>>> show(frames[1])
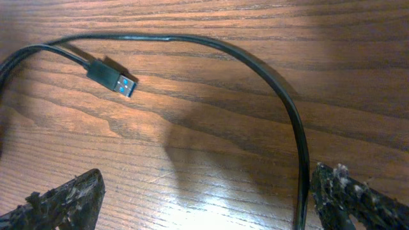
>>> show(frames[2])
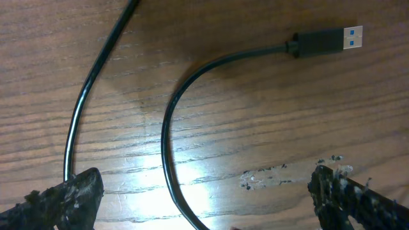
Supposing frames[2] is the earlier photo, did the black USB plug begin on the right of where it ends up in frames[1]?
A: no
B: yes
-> B
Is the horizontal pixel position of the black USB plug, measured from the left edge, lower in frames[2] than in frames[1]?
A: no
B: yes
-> A
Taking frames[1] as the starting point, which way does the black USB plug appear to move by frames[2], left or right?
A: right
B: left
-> A
